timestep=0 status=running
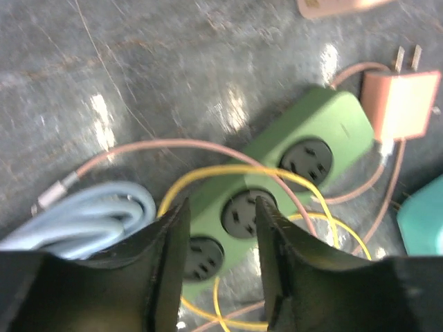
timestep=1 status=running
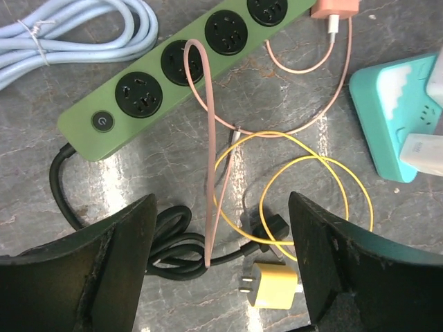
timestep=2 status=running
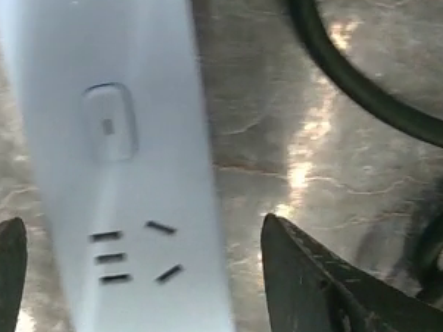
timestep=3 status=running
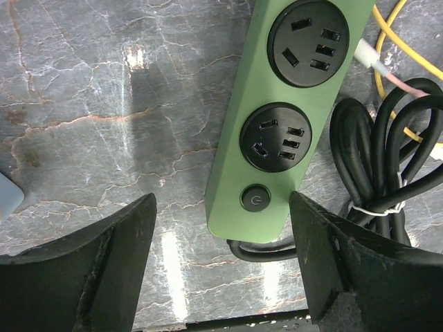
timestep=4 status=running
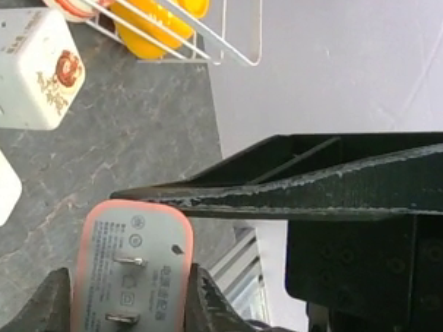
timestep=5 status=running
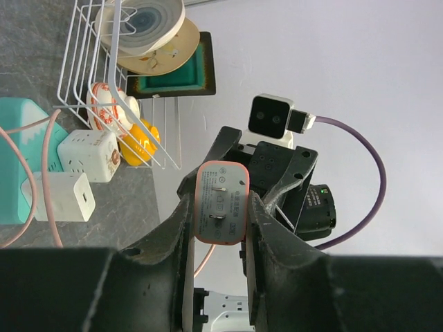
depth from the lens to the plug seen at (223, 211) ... 13 centimeters.
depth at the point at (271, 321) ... 7 centimeters.
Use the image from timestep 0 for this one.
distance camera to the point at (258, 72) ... 17 centimeters.
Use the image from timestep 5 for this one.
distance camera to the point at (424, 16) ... 76 centimeters.
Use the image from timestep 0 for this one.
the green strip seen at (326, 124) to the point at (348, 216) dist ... 11 centimeters.
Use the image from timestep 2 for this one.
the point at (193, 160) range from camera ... 14 centimeters.
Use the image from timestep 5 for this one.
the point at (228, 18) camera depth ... 80 centimeters.
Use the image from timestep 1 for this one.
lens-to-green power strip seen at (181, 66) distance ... 22 centimeters.
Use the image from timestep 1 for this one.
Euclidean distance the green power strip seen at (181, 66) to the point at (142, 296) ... 22 centimeters.
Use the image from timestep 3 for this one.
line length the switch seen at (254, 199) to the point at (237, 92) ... 6 centimeters.
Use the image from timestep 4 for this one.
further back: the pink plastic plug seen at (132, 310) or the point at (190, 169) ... The point at (190, 169).
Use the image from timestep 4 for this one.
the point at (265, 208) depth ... 16 centimeters.
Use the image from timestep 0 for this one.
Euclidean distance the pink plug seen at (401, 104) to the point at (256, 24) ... 10 centimeters.
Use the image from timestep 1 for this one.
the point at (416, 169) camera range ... 29 centimeters.
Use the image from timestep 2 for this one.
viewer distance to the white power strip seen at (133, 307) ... 15 centimeters.
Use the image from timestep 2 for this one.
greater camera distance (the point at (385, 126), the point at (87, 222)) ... The point at (385, 126).
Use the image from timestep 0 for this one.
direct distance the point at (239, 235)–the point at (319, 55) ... 13 centimeters.
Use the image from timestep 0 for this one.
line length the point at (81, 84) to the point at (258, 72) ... 10 centimeters.
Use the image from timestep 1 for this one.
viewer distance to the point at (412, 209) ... 34 centimeters.
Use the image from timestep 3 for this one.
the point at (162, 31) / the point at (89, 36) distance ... 4 centimeters.
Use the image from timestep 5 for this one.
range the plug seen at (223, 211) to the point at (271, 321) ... 7 centimeters.
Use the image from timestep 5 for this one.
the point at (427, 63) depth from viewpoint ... 76 centimeters.
